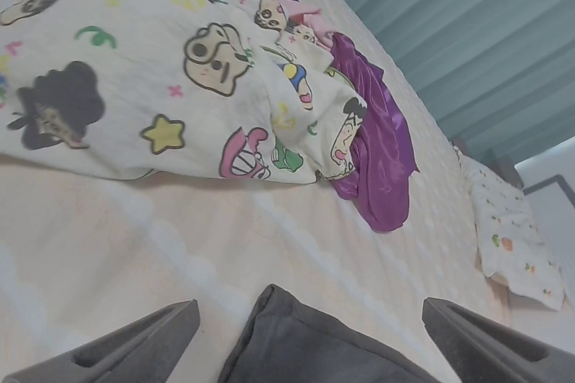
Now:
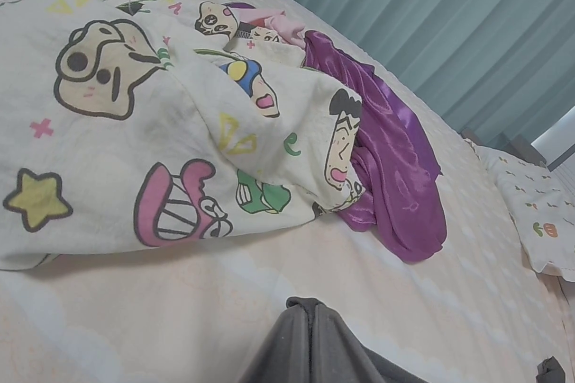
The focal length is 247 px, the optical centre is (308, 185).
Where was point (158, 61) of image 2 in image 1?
[247, 60]
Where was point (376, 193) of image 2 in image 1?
[361, 173]
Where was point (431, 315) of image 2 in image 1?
[383, 272]
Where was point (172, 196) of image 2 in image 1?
[245, 148]
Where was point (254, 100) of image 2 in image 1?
[299, 95]
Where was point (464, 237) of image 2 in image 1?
[425, 226]
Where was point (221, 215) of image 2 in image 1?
[265, 165]
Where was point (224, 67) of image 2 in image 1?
[281, 66]
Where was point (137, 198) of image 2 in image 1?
[225, 145]
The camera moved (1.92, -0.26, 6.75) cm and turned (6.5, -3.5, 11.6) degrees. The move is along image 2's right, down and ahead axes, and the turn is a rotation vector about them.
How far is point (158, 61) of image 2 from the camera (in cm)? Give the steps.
Match in image 1: (247, 60)
Lens distortion: too large to triangulate
Depth by eye ~ 8.5 cm
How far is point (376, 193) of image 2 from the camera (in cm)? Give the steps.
Match in image 1: (361, 173)
Lens distortion: small
Corrected for the turn = (361, 173) rotated by (-6.5, 3.5, -11.6) degrees = (376, 189)
Disparity in y = 189 - 193 = -4 px, too small to triangulate
Depth by eye ~ 19.3 cm
